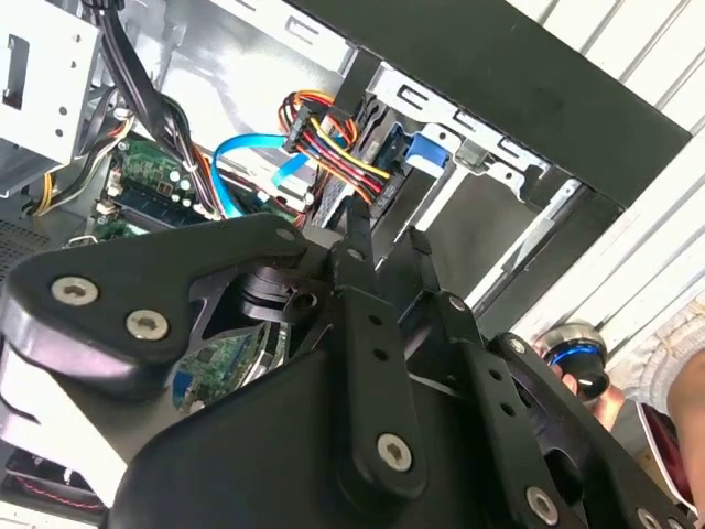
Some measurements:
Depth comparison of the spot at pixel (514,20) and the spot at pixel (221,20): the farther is the spot at pixel (221,20).
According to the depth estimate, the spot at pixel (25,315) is 6.1 cm from the camera.
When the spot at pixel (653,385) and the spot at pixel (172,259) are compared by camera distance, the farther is the spot at pixel (653,385).
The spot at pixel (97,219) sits 36.4 cm from the camera.
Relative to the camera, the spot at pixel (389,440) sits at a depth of 6.4 cm.
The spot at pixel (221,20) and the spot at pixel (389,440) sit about 31.7 cm from each other.
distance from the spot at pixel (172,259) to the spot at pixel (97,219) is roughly 33.5 cm
